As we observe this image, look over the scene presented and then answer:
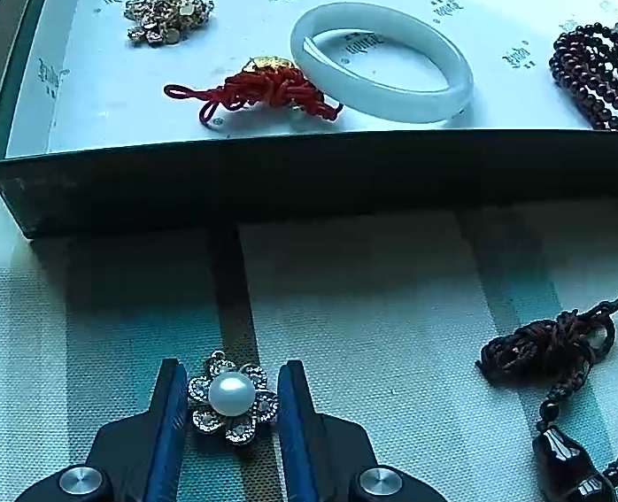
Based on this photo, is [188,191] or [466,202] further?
[466,202]

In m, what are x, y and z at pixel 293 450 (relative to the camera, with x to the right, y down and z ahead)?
(-0.002, 0.035, 0.092)

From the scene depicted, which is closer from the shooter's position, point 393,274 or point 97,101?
point 393,274

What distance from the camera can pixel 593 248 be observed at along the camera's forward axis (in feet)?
0.550

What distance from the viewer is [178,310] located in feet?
0.456

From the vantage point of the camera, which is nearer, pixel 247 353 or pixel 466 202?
pixel 247 353

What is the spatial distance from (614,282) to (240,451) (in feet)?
0.427

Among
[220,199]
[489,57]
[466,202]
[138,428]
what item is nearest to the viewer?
[138,428]

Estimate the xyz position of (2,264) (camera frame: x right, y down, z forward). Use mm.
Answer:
(-87, 4, 138)

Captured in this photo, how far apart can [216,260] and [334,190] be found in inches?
1.49

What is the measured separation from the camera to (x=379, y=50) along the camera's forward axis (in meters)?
0.208

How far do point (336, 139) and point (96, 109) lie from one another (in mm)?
94

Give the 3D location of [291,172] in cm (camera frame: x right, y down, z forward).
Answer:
(-0.4, -2.0, 13.9)

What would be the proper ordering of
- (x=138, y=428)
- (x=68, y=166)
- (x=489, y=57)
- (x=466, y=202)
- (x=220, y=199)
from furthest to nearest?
1. (x=489, y=57)
2. (x=466, y=202)
3. (x=220, y=199)
4. (x=68, y=166)
5. (x=138, y=428)

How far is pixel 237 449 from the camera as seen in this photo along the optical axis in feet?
0.399

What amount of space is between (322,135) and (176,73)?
0.087 m

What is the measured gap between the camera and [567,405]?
0.449ft

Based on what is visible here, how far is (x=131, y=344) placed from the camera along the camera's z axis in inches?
5.20

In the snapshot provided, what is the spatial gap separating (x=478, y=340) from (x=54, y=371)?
0.372 ft

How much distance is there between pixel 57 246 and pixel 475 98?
0.159 meters

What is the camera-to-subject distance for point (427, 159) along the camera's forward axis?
143mm

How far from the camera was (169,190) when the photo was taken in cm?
13.6

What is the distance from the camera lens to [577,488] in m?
0.113
